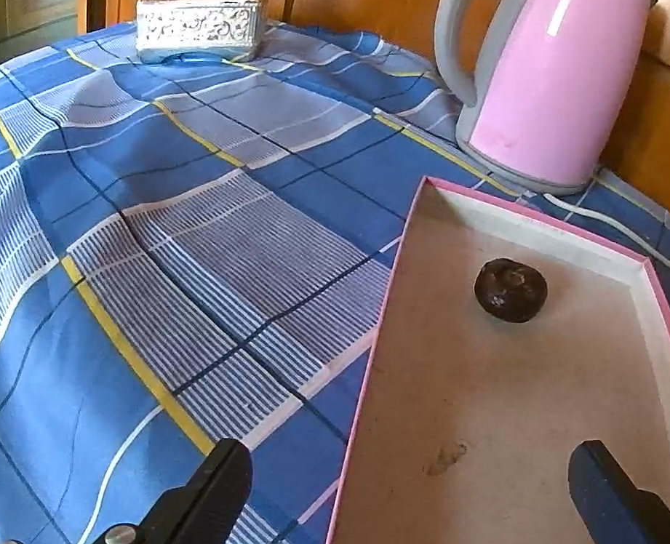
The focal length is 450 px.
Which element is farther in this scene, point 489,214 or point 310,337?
point 489,214

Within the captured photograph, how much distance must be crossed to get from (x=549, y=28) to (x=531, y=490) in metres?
0.336

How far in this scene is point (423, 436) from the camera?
0.614 feet

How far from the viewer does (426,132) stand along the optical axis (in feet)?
1.338

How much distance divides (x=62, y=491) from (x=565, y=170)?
1.456 feet

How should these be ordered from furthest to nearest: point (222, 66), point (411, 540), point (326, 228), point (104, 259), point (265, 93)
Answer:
point (222, 66) → point (265, 93) → point (326, 228) → point (104, 259) → point (411, 540)

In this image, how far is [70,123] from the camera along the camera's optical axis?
35.4 cm

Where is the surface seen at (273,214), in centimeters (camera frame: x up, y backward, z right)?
(3.9, -30.1, -4.2)

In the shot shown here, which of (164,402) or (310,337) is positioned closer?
(164,402)

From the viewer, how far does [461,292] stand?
25.9 centimetres

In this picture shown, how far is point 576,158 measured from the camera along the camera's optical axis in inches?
13.96

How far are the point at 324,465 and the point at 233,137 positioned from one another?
0.982 ft

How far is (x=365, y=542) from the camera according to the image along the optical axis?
0.149 m

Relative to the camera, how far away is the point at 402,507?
16.1 cm

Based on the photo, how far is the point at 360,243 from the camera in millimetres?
289

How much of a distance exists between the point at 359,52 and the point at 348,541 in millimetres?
646

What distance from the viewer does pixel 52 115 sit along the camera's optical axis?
1.209ft

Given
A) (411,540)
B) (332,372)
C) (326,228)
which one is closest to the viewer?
(411,540)

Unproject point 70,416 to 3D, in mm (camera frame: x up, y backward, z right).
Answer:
(-66, -186, -134)

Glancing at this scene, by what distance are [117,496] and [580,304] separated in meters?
0.296

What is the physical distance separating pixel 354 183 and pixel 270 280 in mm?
127

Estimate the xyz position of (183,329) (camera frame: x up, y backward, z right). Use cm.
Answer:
(-2.7, -21.6, -7.7)

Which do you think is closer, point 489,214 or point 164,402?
point 164,402
